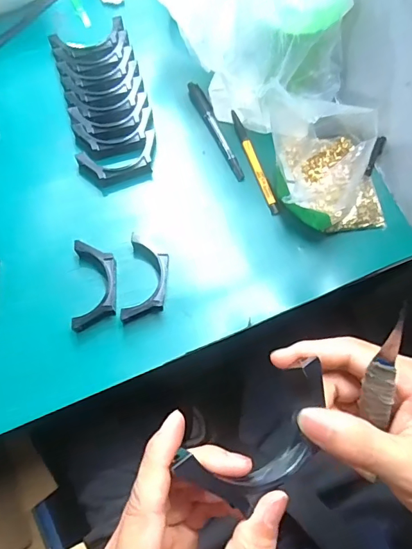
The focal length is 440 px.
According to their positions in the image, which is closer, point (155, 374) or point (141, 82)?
point (141, 82)

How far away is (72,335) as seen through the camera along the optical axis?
1.456 ft

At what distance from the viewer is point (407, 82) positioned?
416mm

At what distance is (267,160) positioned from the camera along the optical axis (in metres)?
0.501

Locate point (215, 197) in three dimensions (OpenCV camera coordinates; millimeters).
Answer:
(11, -88, 499)

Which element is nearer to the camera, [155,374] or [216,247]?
[216,247]

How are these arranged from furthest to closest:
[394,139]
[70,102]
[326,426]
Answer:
[70,102] > [394,139] > [326,426]

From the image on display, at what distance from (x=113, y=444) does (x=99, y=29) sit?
2.477ft

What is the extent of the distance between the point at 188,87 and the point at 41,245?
0.256 meters

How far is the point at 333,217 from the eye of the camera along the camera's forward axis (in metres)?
0.466

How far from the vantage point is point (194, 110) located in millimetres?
523

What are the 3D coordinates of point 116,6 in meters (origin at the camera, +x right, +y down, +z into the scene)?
(-0.117, -0.350, 0.571)

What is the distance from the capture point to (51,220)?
0.485 metres

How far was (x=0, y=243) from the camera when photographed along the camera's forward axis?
469 mm

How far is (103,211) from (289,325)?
24.67 inches

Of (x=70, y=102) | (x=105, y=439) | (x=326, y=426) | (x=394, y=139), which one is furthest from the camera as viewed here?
(x=105, y=439)

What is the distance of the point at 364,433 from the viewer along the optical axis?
0.209 metres

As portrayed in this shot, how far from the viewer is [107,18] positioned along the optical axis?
56.5cm

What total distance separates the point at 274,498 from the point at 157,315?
0.890 ft

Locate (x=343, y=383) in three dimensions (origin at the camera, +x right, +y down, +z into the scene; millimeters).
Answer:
(79, 63, 250)

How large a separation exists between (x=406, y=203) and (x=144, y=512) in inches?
16.64

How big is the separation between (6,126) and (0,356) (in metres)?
0.270
